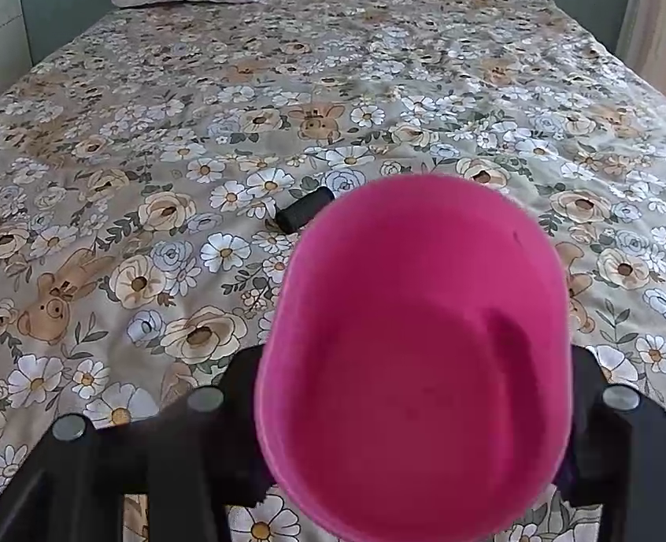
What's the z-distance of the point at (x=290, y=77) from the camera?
102.9 centimeters
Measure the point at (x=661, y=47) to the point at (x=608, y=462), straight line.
217.4 centimeters
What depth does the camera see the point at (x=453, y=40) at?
119.9 centimeters
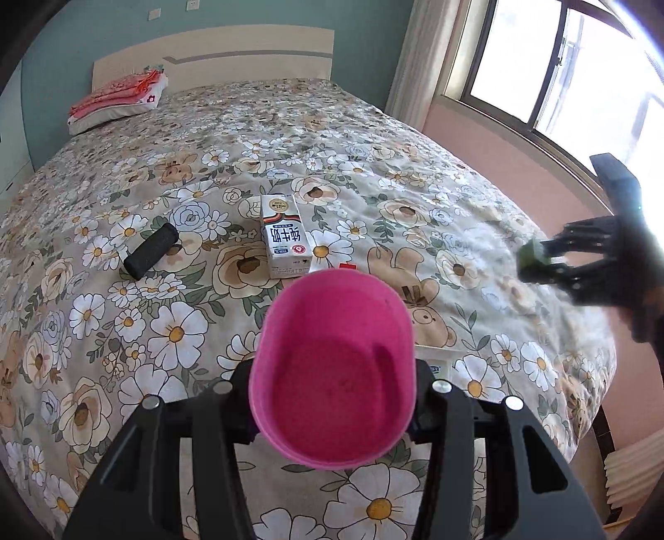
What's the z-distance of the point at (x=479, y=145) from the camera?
120.4 centimeters
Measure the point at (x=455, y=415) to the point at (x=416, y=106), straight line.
192.6 centimeters
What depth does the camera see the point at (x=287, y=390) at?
9.4 centimeters
